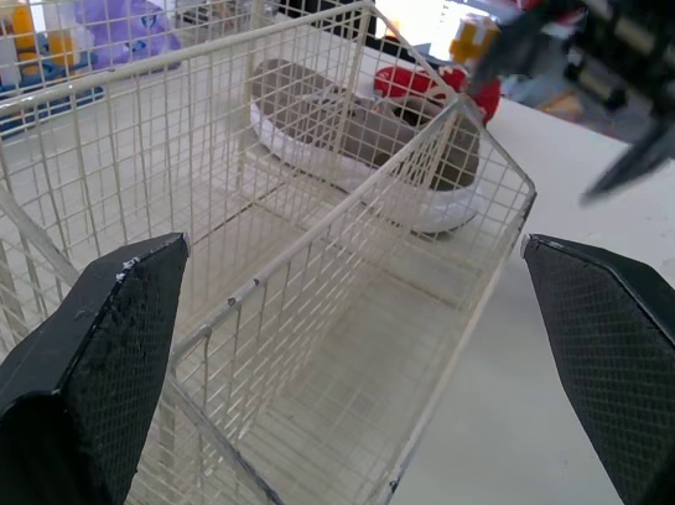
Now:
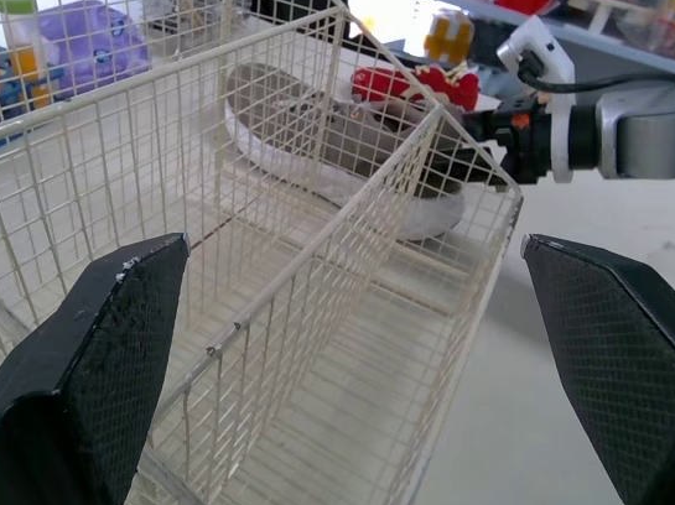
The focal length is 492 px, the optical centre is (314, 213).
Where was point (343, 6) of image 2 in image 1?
[369, 1]
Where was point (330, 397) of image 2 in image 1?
[337, 375]
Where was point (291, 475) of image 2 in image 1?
[297, 443]
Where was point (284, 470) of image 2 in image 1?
[290, 438]
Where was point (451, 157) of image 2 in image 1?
[467, 151]
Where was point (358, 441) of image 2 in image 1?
[362, 416]
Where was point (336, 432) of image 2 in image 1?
[341, 407]
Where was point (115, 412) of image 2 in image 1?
on the gripper
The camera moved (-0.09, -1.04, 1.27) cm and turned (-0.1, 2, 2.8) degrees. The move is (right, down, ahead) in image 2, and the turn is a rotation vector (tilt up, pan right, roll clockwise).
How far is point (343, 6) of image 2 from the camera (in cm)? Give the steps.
Same point in image 1: (369, 1)
Lens distortion: small
With the camera's turn undone = (369, 1) rotated by (0.1, -2, -2.8) degrees = (341, -1)
Parallax in y = -1 - 6 = -7 px, too small to triangulate
Estimated depth ≈ 28.5 cm
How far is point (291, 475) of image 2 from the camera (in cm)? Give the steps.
Same point in image 1: (297, 443)
Lens distortion: small
With the camera's turn undone = (297, 443) rotated by (0.1, -2, -2.8) degrees = (291, 443)
Parallax in y = 443 - 475 = -32 px
Pixels from centre = 443 - 213 = 230 px
Depth = (focal length · move down - pixels from centre · move ahead) / parallax = (492 · (-1.04) - 230 · 1.27) / (-32) = (-511.68 - 292.1) / (-32) = -803.78 / (-32) = 25.1 cm
